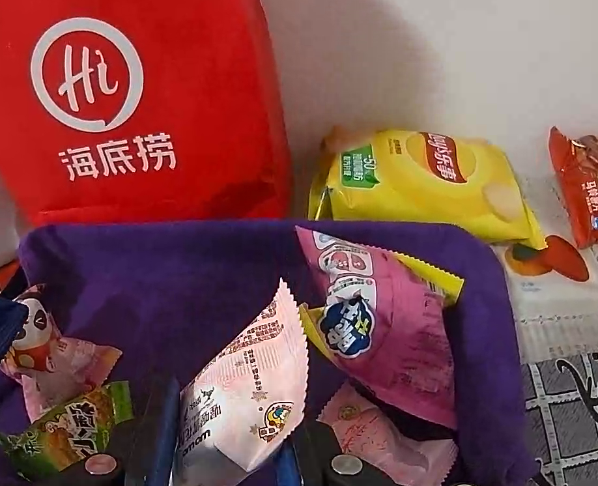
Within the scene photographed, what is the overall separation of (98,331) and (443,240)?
242 mm

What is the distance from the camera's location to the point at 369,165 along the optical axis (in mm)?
296

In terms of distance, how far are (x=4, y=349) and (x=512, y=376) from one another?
24.7 cm

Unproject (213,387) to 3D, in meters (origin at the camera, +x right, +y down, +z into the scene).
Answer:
(-0.022, 0.038, 0.100)

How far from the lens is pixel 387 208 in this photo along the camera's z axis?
0.916 feet

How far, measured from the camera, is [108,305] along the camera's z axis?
0.266 meters

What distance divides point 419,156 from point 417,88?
77mm

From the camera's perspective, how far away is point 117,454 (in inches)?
2.90

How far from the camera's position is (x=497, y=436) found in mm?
152

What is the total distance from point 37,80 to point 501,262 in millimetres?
359

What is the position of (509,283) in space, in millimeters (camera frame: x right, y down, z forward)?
(155, 25, 265)

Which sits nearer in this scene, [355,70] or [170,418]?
[170,418]

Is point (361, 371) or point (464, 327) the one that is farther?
point (464, 327)

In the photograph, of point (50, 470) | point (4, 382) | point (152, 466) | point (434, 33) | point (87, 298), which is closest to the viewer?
point (152, 466)

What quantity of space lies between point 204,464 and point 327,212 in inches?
8.58

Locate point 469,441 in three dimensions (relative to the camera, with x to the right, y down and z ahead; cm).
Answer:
(8.6, 9.0, 16.4)

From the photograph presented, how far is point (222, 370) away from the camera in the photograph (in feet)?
0.339

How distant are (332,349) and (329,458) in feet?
0.333

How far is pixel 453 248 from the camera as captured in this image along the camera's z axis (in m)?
0.248

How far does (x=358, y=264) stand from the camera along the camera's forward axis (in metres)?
0.191

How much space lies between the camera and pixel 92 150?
0.255 metres

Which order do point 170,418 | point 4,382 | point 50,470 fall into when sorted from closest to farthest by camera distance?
point 170,418 < point 50,470 < point 4,382

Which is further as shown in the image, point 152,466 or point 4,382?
point 4,382
